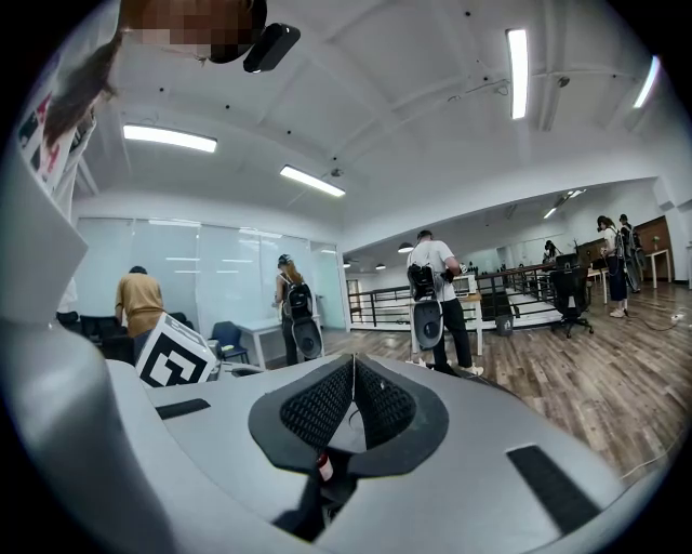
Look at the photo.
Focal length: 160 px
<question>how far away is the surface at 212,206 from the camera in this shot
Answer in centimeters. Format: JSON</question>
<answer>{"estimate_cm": 209.7}</answer>
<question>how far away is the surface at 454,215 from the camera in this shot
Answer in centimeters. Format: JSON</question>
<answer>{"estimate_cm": 258.1}</answer>
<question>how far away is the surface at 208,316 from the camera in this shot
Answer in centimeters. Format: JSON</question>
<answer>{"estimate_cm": 188.1}</answer>
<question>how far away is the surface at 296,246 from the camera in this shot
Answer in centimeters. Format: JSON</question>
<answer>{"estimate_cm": 332.2}</answer>
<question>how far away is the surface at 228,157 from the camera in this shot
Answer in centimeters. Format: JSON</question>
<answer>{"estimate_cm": 202.0}</answer>
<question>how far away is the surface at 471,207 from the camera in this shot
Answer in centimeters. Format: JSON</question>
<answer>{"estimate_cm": 237.6}</answer>
